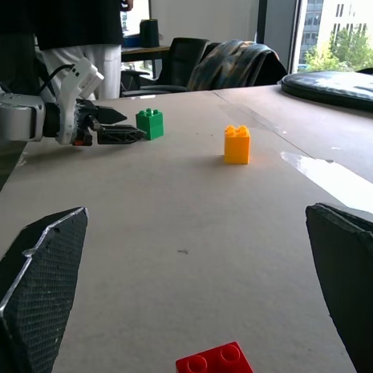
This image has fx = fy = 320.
> What's the z-distance of the yellow cube seen at (237, 142) from the camera? Roughly is fine.
39 cm
> Before I do anything, I need to know how wide the yellow cube seen at (237, 142) is. Roughly is fine.
3 cm
> Can you estimate how long the yellow cube seen at (237, 142) is? Roughly is fine.
5 cm
